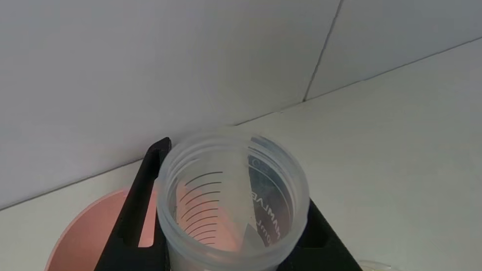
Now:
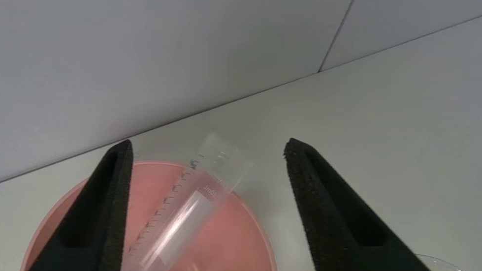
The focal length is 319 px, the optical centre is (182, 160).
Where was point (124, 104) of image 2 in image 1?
[129, 134]
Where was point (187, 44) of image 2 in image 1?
[182, 84]
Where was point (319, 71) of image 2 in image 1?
[304, 99]
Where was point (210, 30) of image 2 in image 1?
[201, 73]
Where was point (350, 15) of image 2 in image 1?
[326, 54]
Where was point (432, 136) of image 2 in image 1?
[407, 158]
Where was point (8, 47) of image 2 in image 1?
[33, 94]
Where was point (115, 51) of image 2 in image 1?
[121, 93]
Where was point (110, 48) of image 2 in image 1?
[116, 90]
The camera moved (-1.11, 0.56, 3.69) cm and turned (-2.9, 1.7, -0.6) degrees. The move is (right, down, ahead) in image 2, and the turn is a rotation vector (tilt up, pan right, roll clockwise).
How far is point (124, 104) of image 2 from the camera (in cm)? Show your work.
Match in image 1: (129, 134)
Lens distortion: small
Corrected for the turn = (129, 134) rotated by (2.9, -1.7, 0.6) degrees = (119, 117)
Shift in y = 117 − 104 = 13 px
Pixels from centre = 117 − 160 = -43 px
Depth = (focal length × move down − pixels from centre × move ahead) ÷ shift = (319 × 0.56 − (-43) × 3.69) ÷ 13 = (178.64 − (-158.67)) ÷ 13 = 337.31 ÷ 13 = 25.9 cm
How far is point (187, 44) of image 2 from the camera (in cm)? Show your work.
Match in image 1: (182, 84)
Lens distortion: small
Corrected for the turn = (182, 84) rotated by (2.9, -1.7, 0.6) degrees = (173, 67)
Shift in y = 67 − 44 = 23 px
Pixels from centre = 67 − 160 = -93 px
Depth = (focal length × move down − pixels from centre × move ahead) ÷ shift = (319 × 0.56 − (-93) × 3.69) ÷ 23 = (178.64 − (-343.17)) ÷ 23 = 521.81 ÷ 23 = 22.7 cm
